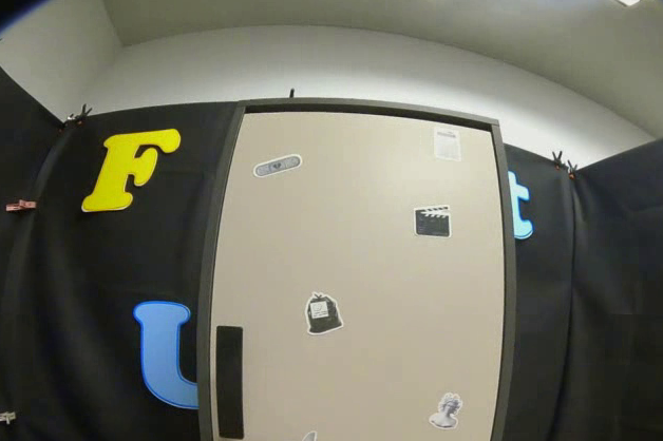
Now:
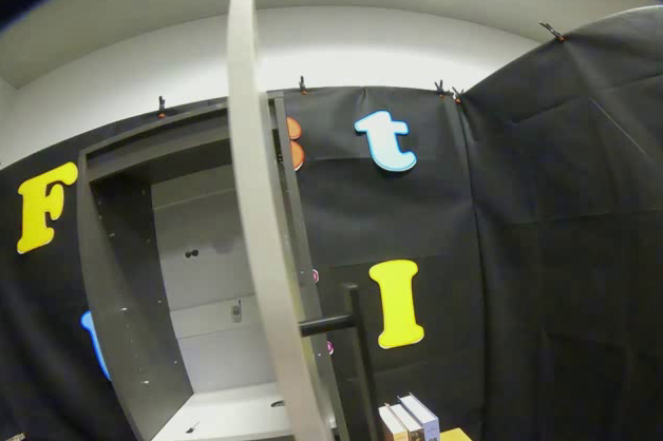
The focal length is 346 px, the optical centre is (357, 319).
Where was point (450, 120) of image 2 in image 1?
[563, 195]
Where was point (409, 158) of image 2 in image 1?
[527, 227]
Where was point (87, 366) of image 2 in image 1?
[121, 363]
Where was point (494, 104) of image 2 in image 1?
[612, 188]
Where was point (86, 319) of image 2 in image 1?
[142, 309]
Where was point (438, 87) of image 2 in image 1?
[556, 157]
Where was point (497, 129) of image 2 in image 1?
[611, 213]
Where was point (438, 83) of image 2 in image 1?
[556, 154]
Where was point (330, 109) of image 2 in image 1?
hidden
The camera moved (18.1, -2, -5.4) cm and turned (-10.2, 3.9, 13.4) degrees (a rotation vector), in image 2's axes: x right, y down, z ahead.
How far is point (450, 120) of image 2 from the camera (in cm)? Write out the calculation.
In image 1: (563, 195)
Lens distortion: too large to triangulate
Depth by eye ≈ 89.1 cm
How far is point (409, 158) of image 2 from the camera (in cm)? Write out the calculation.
In image 1: (527, 227)
Lens distortion: too large to triangulate
Depth by eye ≈ 87.7 cm
